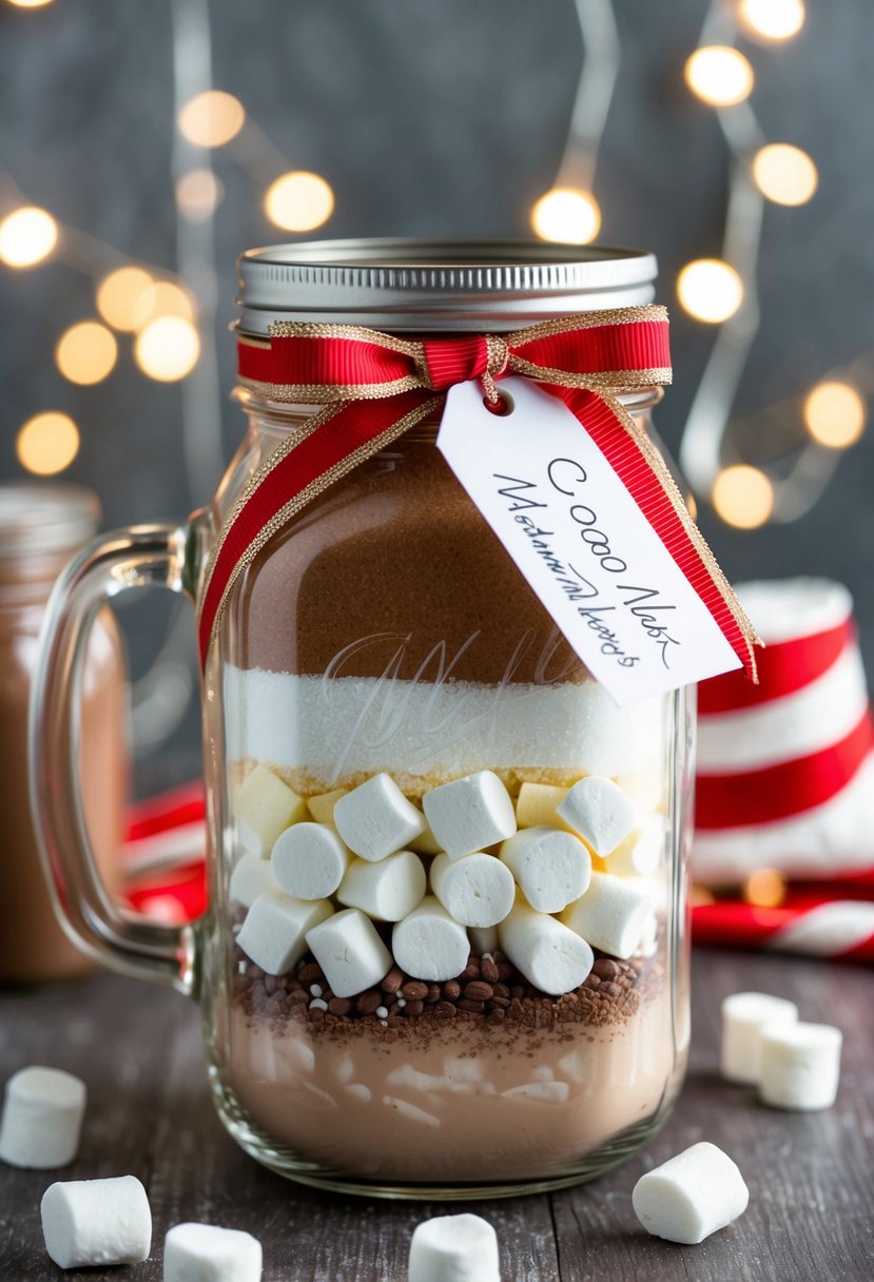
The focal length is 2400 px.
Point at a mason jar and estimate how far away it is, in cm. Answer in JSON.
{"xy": [405, 779], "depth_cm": 39.6}
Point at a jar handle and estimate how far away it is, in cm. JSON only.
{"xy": [63, 752], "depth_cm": 45.6}
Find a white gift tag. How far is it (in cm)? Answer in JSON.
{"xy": [581, 542], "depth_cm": 38.9}
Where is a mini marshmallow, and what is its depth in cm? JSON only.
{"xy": [691, 1195], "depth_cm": 39.9}
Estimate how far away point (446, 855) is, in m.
0.395
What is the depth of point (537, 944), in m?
0.393
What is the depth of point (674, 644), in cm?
38.8
